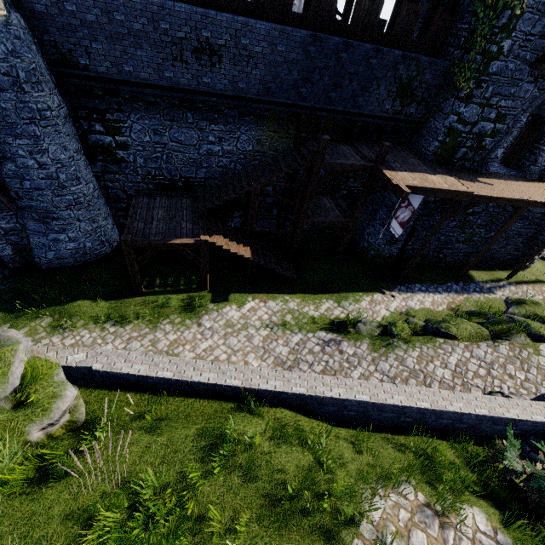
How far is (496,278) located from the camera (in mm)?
18172

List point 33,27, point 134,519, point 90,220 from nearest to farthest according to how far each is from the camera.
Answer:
point 134,519 < point 33,27 < point 90,220

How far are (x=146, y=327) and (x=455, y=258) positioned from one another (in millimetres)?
19077

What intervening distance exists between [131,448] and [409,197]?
13.4 m

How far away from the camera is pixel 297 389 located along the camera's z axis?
20.4ft

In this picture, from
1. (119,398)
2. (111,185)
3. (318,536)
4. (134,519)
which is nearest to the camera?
(134,519)

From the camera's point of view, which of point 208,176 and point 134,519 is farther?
point 208,176

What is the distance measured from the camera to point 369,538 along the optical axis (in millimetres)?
4555

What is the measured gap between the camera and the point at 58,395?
5.21 metres

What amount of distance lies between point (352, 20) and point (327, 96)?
9.90ft

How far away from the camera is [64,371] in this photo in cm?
593

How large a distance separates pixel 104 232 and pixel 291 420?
42.1 feet

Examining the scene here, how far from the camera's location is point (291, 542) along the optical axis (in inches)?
172

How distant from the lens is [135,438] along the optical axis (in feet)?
16.6

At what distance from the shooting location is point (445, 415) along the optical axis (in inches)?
261

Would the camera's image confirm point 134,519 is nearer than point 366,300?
Yes

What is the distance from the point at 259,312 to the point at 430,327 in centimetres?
777

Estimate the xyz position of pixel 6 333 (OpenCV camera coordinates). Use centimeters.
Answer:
(-536, 123, 549)

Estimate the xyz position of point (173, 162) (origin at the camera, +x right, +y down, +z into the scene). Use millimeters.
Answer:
(-5128, -5700, 14086)

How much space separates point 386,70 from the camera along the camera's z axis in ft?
41.7

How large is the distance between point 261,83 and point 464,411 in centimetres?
1388

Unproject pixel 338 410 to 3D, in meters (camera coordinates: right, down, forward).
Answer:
(1.64, 3.43, 6.76)

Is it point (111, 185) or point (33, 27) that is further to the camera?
point (111, 185)
